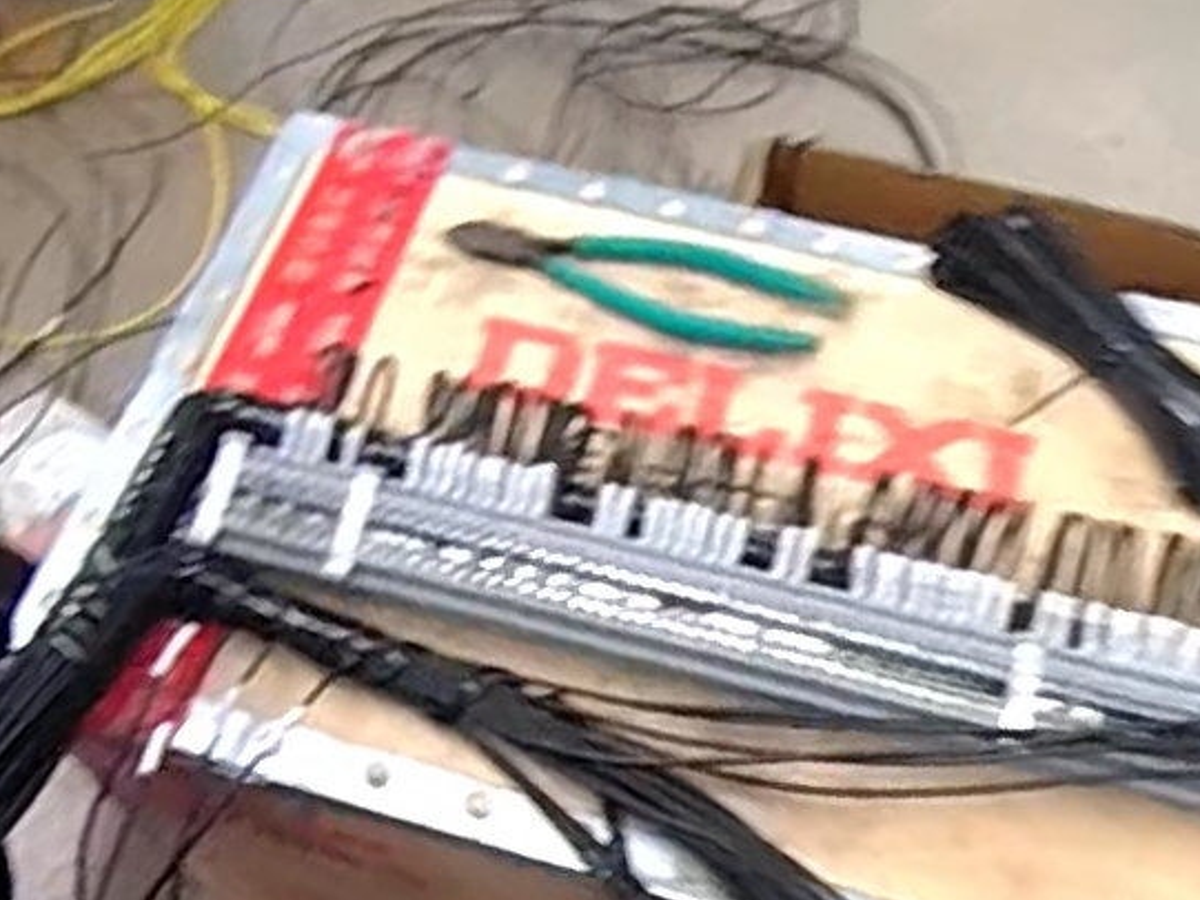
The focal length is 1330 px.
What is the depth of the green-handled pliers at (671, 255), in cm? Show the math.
Edge pixels: (451, 227), (838, 316)
True size across the line of sight ≈ 18.2 cm
Size in pixels = √((838 - 451)² + (316 - 227)²) = 397 px
Depth = focal length × true size / size in pixels = 1330 × 18.2 / 397 = 61.0 cm
